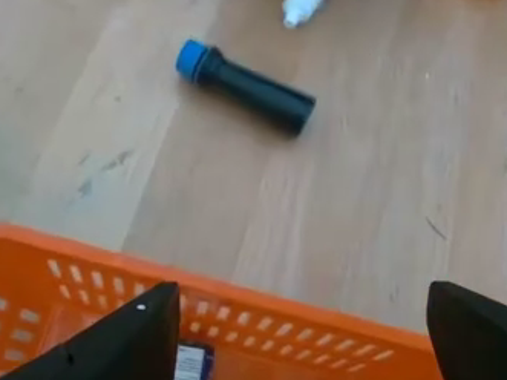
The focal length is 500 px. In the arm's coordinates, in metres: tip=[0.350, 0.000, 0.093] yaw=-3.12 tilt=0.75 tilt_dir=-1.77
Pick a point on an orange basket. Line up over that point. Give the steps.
Orange basket: at (221, 376)
Spot straight below the gripper: (246, 341)
Error right in the picture ≈ -0.005 m
Error up in the picture ≈ -0.010 m
Picture right, in the arm's axes = (cos(yaw), sin(yaw)) = (cos(-3.12), sin(-3.12)) = (-1.000, -0.022)
Picture up, in the arm's axes = (-sin(yaw), cos(yaw)) = (0.022, -1.000)
Move = error right × picture right + error up × picture up = -0.005 × (-1.000, -0.022) + (-0.010) × (0.022, -1.000) = (0.005, 0.010) m
Goal = tip + move = (0.350, 0.000) + (0.005, 0.010) = (0.355, 0.010) m
Length of the move = √(0.005² + 0.010²) = 0.011 m
Lined up before moving (within 0.02 m)? 0.011 < 0.02, so yes
